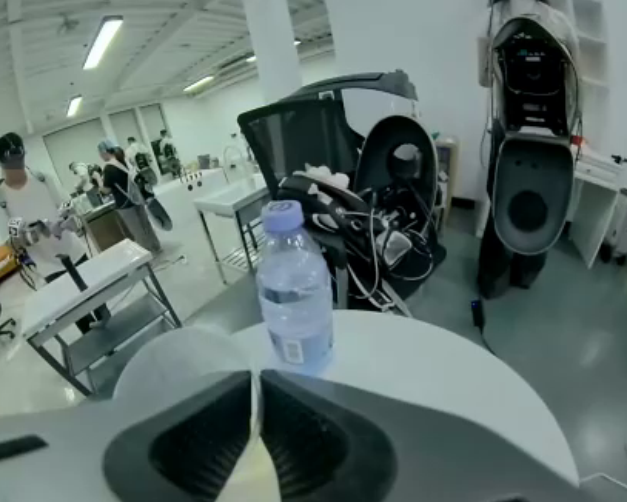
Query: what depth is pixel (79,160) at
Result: 130.1 in
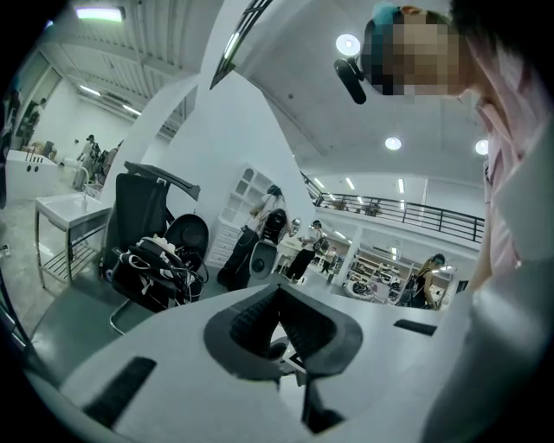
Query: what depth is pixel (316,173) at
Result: 268.2 in
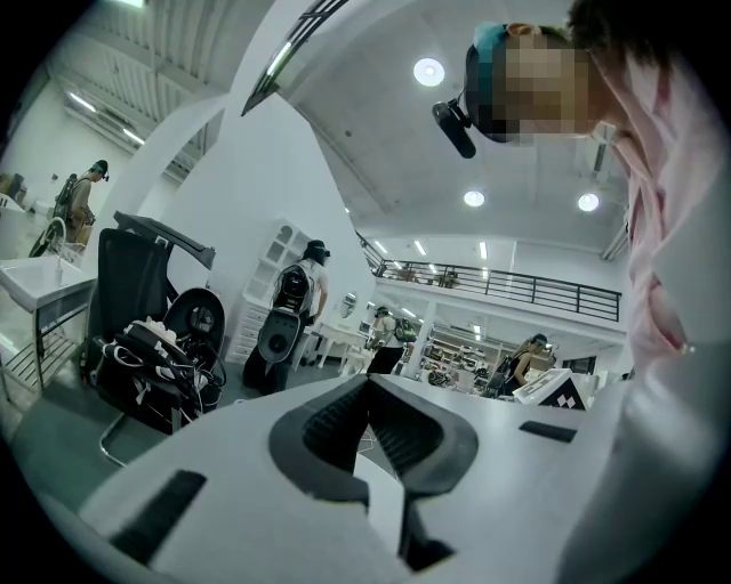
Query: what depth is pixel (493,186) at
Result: 145.9 in
